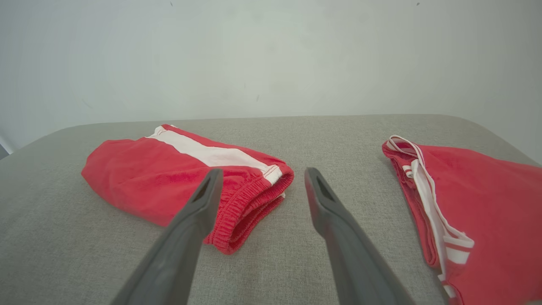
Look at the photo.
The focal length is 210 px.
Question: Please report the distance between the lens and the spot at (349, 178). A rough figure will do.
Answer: 258mm

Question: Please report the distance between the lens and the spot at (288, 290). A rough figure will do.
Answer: 170mm

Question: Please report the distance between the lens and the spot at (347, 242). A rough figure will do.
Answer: 70mm

